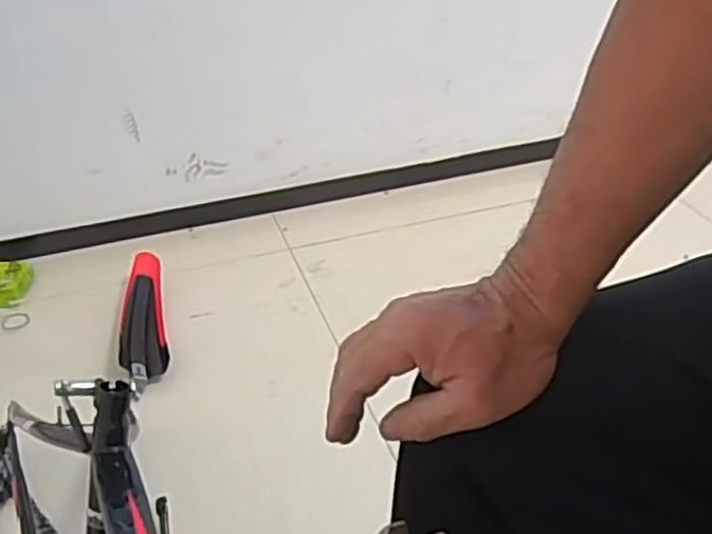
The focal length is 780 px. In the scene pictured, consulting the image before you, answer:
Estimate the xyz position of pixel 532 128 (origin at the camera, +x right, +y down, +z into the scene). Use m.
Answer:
(0.375, -0.298, 1.694)

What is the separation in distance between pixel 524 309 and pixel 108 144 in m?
1.11

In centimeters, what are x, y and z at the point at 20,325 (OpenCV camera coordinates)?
(-56.7, 9.8, 127.2)

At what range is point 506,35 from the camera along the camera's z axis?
1558 millimetres

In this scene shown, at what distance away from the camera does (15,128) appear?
1.29m

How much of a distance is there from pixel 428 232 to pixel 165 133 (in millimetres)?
543

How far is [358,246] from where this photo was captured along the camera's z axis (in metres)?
1.50

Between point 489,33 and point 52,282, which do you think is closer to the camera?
point 52,282

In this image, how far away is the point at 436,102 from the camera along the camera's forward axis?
1.59m

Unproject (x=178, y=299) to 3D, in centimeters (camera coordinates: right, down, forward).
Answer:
(-30.9, 5.6, 132.6)

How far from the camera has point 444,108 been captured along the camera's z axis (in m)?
1.61

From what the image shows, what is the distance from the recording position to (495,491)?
19.16 inches

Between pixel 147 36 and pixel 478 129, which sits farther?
pixel 478 129

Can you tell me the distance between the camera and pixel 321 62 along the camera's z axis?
1.44 metres

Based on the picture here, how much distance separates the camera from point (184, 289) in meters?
1.35

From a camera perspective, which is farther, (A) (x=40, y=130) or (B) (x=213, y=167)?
(B) (x=213, y=167)

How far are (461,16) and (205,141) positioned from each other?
54.6 cm

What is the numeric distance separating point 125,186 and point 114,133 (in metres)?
0.11

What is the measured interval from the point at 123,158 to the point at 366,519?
79.5 centimetres

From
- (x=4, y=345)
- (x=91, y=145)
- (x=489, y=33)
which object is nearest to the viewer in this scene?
(x=4, y=345)

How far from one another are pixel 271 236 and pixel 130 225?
0.902ft

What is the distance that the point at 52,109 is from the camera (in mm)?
1291

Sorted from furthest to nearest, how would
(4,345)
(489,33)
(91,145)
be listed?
(489,33), (91,145), (4,345)
